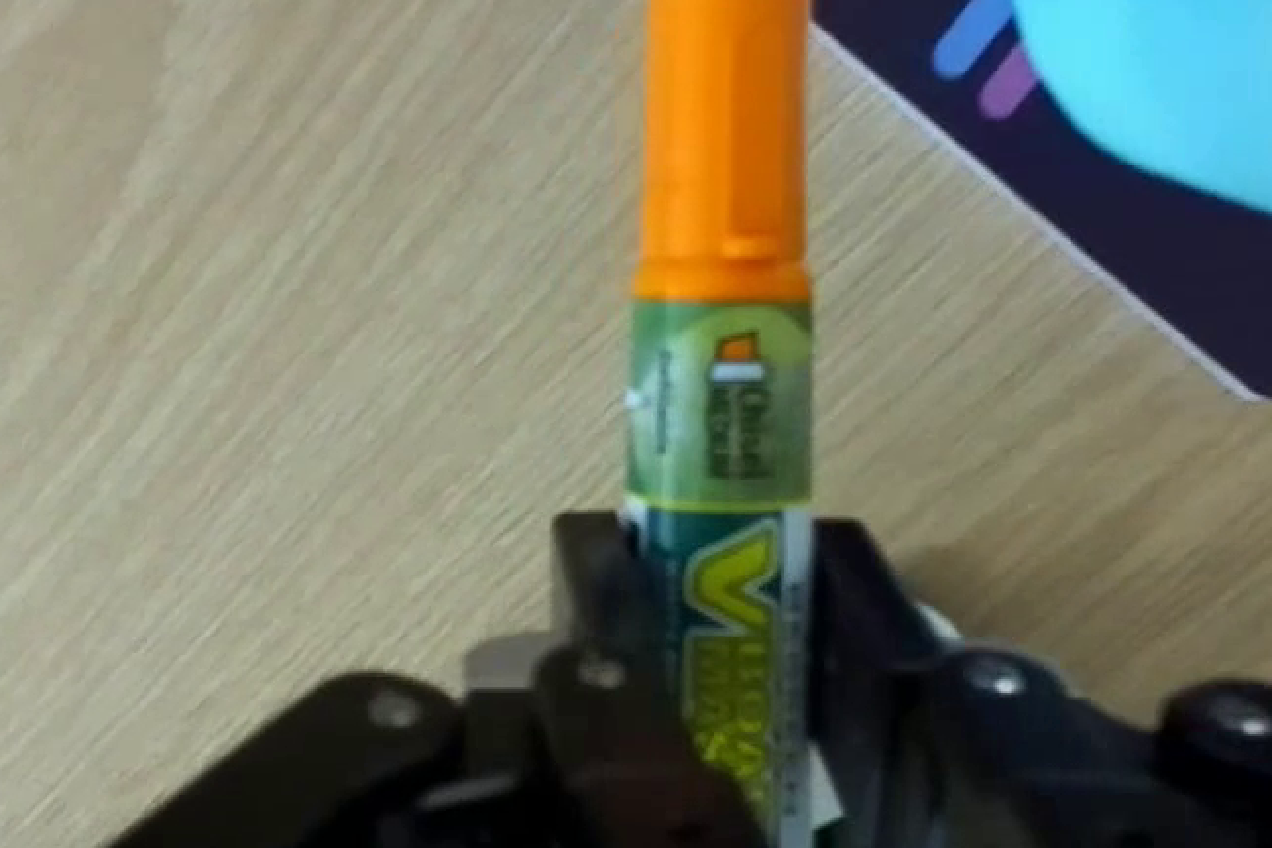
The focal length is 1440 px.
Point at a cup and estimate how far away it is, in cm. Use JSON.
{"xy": [1190, 20], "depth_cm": 22.5}
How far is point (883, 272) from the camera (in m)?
0.325
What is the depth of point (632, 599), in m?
0.143
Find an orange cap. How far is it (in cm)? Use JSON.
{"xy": [728, 128], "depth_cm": 15.1}
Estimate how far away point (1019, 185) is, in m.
0.309
